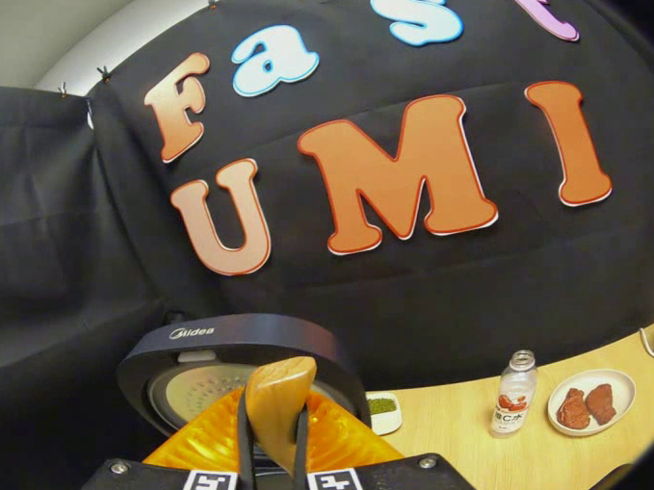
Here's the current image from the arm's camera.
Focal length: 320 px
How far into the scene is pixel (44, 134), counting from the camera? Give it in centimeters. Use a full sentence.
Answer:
The distance from the camera to pixel (44, 134) is 60.7 centimeters.
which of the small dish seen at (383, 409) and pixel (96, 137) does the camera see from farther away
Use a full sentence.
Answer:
When the small dish seen at (383, 409) and pixel (96, 137) are compared by camera distance, the farther is pixel (96, 137).
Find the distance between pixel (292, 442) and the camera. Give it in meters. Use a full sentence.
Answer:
From the viewpoint of this photo, pixel (292, 442) is 0.100 meters away.
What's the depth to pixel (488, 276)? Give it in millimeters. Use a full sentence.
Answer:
Looking through the camera, pixel (488, 276) is about 578 millimeters away.
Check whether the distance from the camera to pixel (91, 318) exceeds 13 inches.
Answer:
yes
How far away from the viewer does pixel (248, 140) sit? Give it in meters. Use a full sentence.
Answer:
The distance from the camera to pixel (248, 140) is 0.673 meters.
